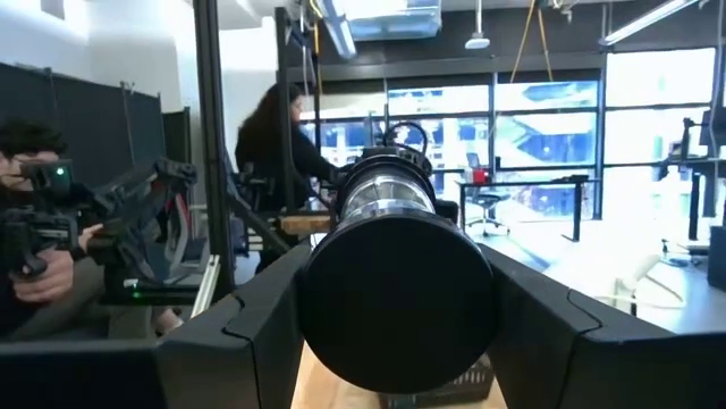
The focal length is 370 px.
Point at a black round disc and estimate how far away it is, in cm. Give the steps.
Location: (397, 291)
Endpoints: (299, 309), (493, 299)
Size in pixels = sqrt((493 - 299)^2 + (309 - 299)^2) = 194 px
Real size ≈ 4.4 cm
Distance from the camera = focal length * real size / size in pixels = 370 * 4.4 / 194 = 8.4 cm
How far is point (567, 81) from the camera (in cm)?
413.2
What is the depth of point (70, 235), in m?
0.623
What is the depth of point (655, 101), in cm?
397.7
